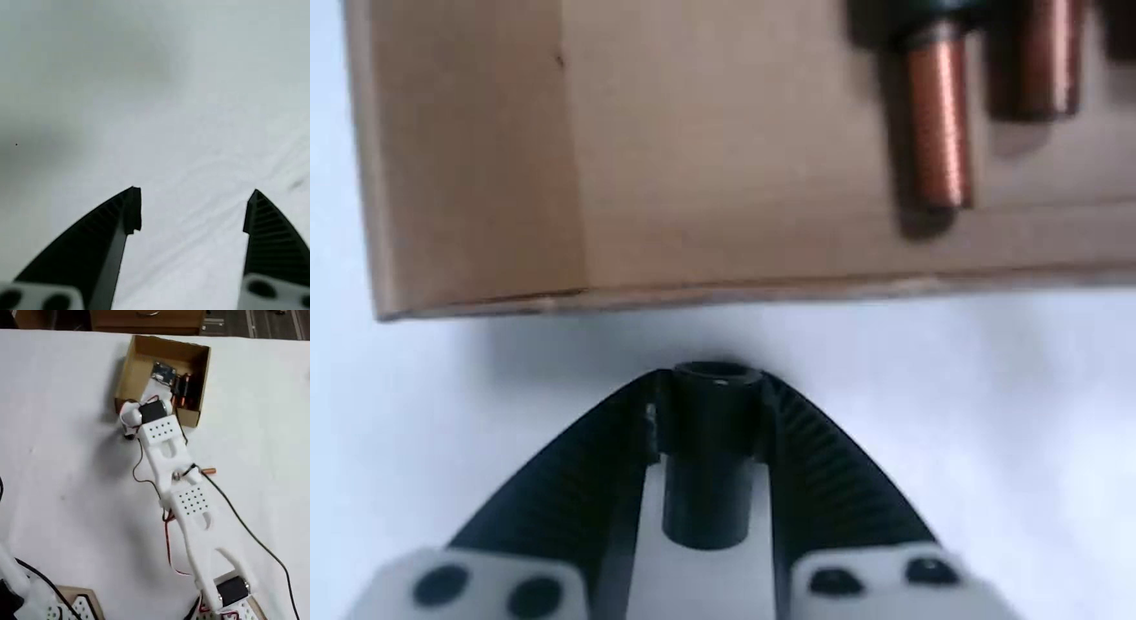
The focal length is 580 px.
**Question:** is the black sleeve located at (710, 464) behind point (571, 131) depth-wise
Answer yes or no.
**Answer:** No.

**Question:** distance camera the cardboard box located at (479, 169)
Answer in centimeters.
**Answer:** Estimated at 12.0 cm.

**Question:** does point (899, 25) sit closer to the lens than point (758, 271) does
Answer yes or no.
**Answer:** Yes.

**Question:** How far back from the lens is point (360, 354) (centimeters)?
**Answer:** I'd say 17.7 cm.

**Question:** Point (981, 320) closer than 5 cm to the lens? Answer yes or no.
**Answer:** No.

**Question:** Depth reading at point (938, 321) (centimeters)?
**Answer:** It's 13.3 cm away.

